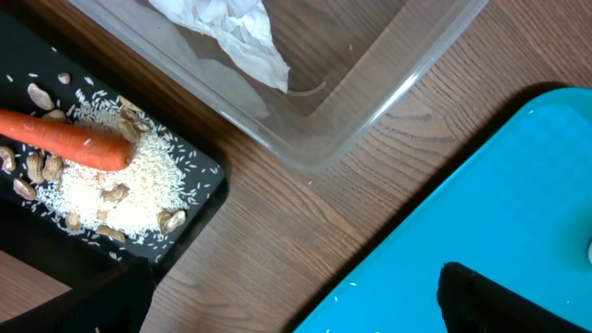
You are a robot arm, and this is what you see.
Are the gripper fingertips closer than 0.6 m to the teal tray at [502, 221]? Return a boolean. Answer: true
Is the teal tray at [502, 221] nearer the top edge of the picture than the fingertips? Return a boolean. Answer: true
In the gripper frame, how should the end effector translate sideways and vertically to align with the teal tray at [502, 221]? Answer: right: 0.198 m; down: 0.101 m
